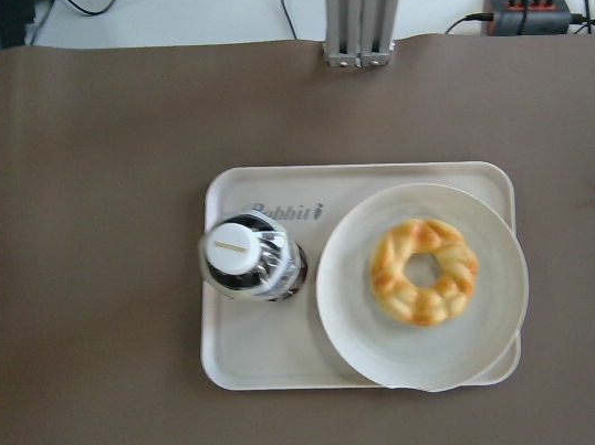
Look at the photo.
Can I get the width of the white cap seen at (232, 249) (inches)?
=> 1.5 inches
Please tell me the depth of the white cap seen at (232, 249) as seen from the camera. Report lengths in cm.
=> 35.6 centimeters
